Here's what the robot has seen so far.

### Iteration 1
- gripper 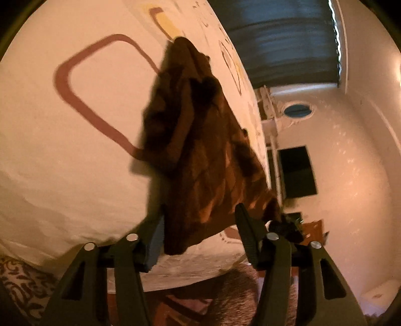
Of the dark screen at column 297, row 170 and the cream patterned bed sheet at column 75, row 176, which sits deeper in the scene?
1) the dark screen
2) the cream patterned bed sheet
1
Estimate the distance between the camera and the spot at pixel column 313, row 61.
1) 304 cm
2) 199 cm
2

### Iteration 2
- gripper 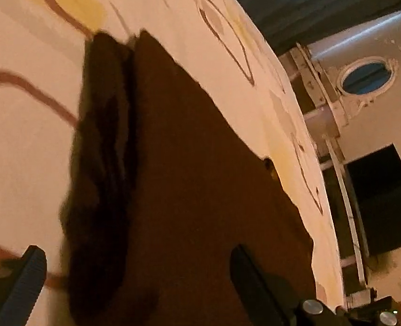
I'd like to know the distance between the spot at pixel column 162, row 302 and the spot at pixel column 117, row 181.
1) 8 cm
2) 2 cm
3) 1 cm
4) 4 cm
1
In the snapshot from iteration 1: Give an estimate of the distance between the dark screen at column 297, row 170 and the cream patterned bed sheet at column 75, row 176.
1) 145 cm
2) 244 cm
2
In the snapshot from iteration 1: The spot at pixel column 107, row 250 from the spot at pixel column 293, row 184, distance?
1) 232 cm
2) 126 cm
1
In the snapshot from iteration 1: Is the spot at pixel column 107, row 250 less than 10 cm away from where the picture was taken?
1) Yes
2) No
1
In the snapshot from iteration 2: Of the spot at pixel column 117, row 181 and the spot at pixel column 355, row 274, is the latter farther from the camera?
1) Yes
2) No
1
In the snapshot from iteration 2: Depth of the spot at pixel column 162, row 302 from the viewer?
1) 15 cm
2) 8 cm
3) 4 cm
1
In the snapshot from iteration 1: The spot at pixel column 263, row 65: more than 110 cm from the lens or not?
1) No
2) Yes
2
